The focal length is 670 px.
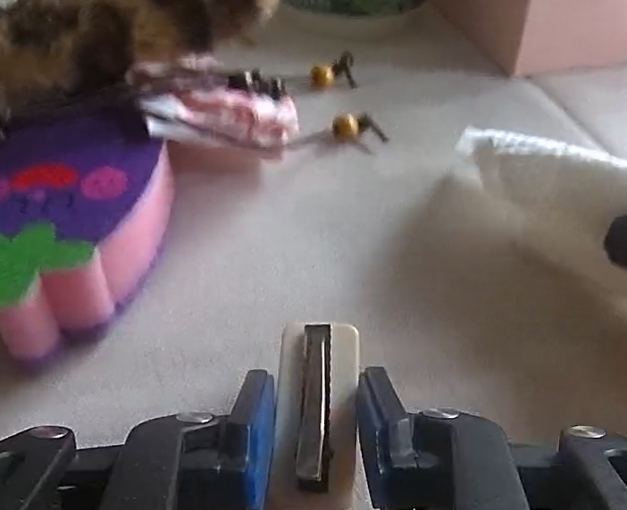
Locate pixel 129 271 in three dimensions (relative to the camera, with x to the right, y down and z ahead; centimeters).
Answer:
(-5.4, 0.5, 19.1)

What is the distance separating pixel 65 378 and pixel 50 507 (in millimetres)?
112

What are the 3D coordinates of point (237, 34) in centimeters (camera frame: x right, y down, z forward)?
(-2.8, -8.0, 23.3)

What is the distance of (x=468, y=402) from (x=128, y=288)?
10.4 centimetres

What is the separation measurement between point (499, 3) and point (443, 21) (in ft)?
0.155

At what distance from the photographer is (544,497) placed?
0.296ft

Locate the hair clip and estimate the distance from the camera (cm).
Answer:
[316, 409], 14.4 cm

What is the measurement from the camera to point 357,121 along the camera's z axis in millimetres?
262

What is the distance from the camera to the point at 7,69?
0.200 m

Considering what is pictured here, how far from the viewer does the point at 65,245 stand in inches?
6.83

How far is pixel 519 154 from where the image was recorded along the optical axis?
207 millimetres

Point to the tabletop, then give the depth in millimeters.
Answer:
[273,253], 219 millimeters

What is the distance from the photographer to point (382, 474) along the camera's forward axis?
0.327 feet

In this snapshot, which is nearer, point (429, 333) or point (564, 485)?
point (564, 485)

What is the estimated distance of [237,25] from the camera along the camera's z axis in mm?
229

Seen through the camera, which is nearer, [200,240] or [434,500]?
[434,500]

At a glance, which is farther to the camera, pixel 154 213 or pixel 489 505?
pixel 154 213

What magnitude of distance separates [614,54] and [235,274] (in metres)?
0.231

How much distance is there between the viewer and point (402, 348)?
0.634 feet
